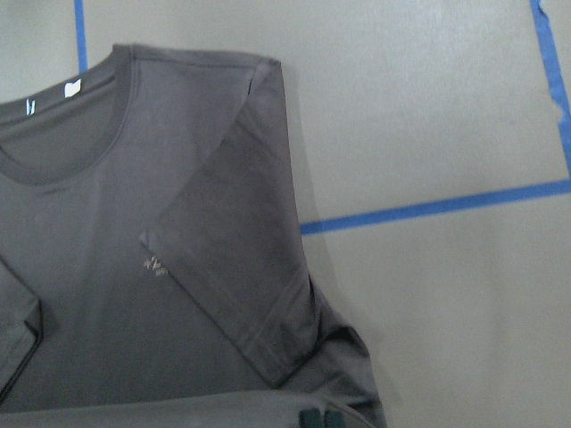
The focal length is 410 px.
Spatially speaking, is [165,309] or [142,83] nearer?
[165,309]

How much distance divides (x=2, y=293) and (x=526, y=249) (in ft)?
1.511

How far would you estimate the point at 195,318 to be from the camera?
1.134 feet

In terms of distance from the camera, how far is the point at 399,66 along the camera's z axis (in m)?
0.326

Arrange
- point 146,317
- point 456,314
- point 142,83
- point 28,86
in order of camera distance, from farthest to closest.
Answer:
point 28,86, point 142,83, point 146,317, point 456,314

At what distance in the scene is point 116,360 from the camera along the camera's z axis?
36.1 cm

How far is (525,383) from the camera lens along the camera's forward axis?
11.11 inches

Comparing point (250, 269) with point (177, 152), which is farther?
point (177, 152)

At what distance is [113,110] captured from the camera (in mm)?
387

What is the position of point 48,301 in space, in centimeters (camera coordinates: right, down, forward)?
(-22.2, 8.3, 38.4)

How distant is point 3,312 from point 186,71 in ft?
0.950

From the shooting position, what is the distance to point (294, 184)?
0.336m

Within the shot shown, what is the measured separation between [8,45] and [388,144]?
404 millimetres

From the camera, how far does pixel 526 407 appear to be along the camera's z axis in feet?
0.921

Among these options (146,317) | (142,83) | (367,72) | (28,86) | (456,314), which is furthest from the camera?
(28,86)

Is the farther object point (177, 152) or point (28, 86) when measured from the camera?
point (28, 86)

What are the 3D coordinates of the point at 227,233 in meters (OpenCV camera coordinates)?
(-0.050, 0.017, 0.345)

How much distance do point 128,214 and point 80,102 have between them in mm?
124

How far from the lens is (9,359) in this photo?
0.389m

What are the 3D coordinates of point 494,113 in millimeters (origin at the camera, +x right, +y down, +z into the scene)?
(153, -73, 304)

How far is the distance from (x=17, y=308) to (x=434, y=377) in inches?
14.82

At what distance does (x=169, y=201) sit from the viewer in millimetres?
363

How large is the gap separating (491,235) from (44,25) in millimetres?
462
